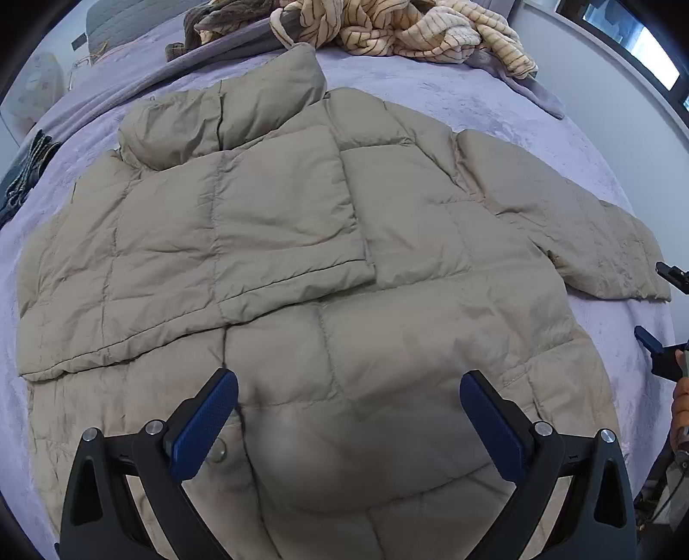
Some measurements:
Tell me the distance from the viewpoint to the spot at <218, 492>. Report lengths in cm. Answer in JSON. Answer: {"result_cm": 10.1}
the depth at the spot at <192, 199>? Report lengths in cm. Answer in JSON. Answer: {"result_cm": 15.0}
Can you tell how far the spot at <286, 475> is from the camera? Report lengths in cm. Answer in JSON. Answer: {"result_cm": 11.0}
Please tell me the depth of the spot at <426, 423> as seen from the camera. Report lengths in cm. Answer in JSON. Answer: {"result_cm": 12.2}
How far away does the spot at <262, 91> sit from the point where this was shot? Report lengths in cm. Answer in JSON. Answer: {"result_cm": 17.8}
